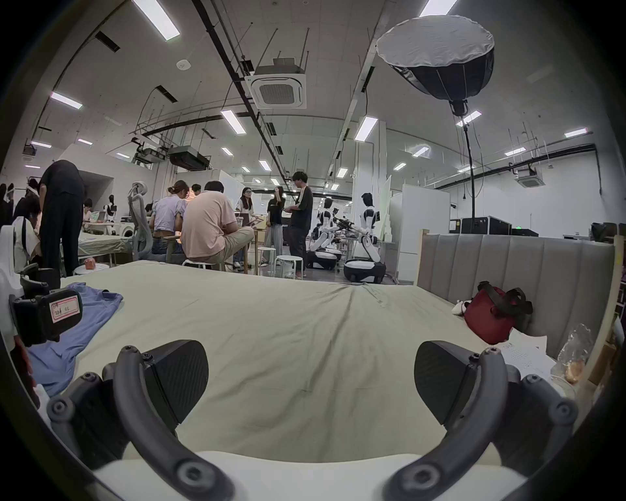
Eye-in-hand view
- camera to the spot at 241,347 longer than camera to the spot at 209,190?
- No
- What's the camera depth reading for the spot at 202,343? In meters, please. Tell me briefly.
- The depth is 0.35 m.
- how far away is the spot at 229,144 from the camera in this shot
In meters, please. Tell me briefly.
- Roughly 6.20 m.
